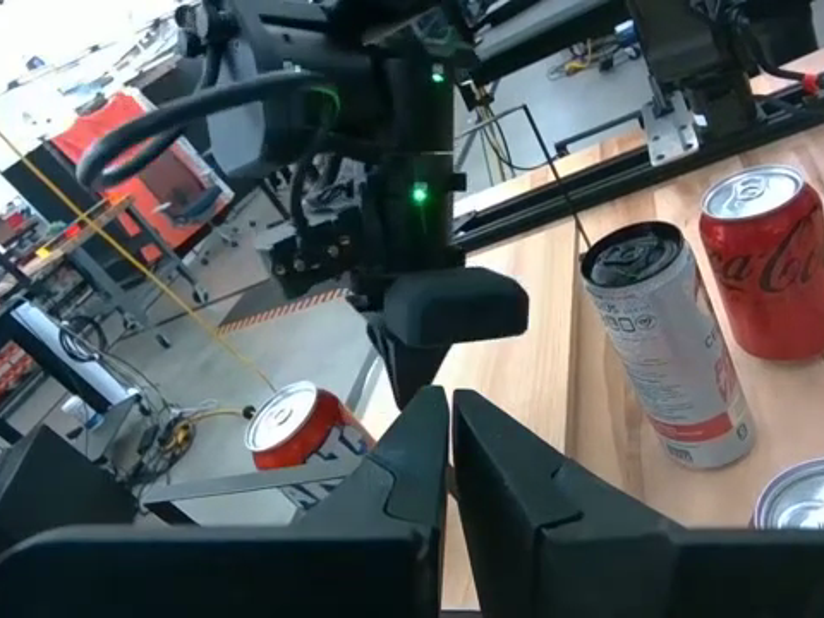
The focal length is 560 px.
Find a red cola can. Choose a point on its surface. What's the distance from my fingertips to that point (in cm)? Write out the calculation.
Where the fingertips would meet: pixel (449, 411), depth ≈ 11.0 cm
Red cola can: pixel (773, 260), depth ≈ 32.8 cm
Forward = object depth - fingertip depth = 32.8 - 11.0 = 21.8 cm
Right of the fingertips ≈ 21.3 cm
Down from the fingertips ≈ -5.1 cm
Distance = √(forward² + right² + down²) = √(21.8² + 21.3² + (-5.1)²) = 30.9 cm
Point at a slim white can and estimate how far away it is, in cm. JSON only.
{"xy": [661, 344], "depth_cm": 29.8}
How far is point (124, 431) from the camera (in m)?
3.307
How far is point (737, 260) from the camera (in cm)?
33.9
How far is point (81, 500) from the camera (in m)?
2.265
